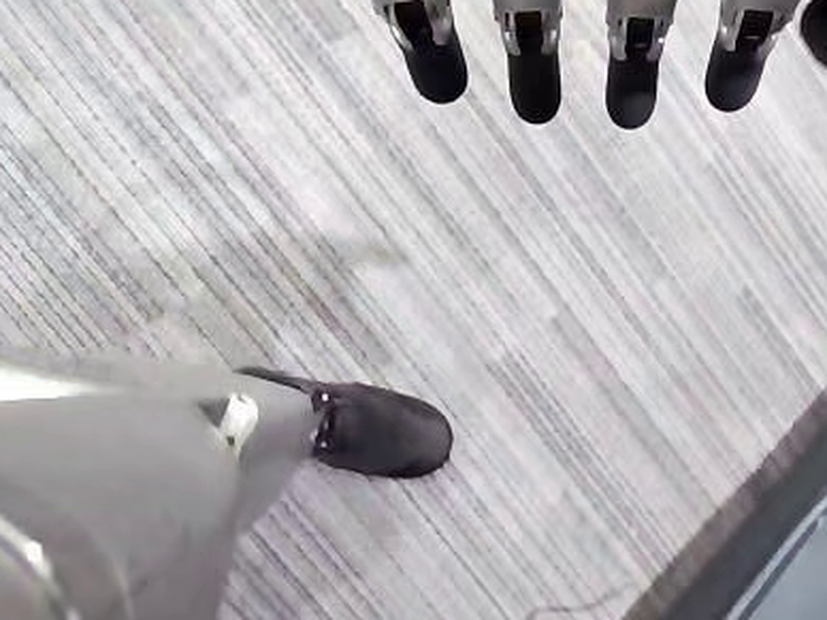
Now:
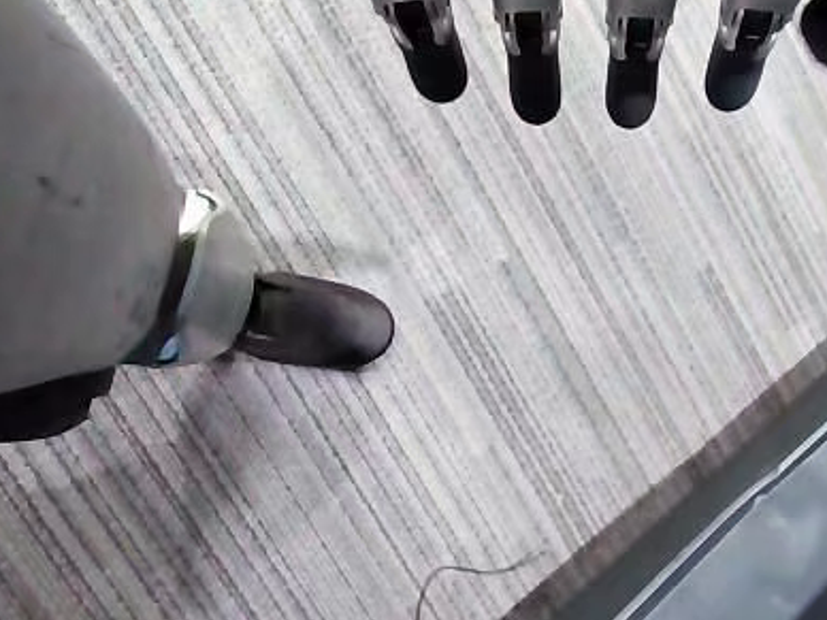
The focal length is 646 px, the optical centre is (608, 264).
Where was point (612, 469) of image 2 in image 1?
[679, 497]
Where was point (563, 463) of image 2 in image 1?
[633, 498]
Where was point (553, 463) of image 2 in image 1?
[623, 499]
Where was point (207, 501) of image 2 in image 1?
[325, 581]
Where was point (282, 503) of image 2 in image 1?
[387, 571]
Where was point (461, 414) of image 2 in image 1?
[534, 467]
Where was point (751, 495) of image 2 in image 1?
[813, 518]
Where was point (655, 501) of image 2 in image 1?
[722, 521]
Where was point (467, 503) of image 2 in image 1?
[551, 549]
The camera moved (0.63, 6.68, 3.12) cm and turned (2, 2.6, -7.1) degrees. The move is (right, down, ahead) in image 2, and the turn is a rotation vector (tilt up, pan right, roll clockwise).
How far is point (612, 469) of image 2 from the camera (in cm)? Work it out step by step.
Match in image 1: (679, 497)
Lens distortion: small
With the camera's turn undone = (679, 497) rotated by (-2, -2.6, 7.1) degrees = (619, 527)
Parallax in y = 527 - 469 = 58 px
Pixels from centre = 527 - 264 = 263 px
Depth = (focal length * move down - pixels from centre * move ahead) / parallax = (646 * 6.68 - 263 * 3.12) / 58 = (4315.28 - 820.56) / 58 = 3494.72 / 58 = 60.3 cm
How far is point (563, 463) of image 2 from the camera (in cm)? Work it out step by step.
Match in image 1: (633, 498)
Lens distortion: small
With the camera's turn undone = (633, 498) rotated by (-2, -2.6, 7.1) degrees = (573, 523)
Parallax in y = 523 - 463 = 60 px
Pixels from centre = 523 - 264 = 259 px
Depth = (focal length * move down - pixels from centre * move ahead) / parallax = (646 * 6.68 - 259 * 3.12) / 60 = (4315.28 - 808.08) / 60 = 3507.2 / 60 = 58.5 cm
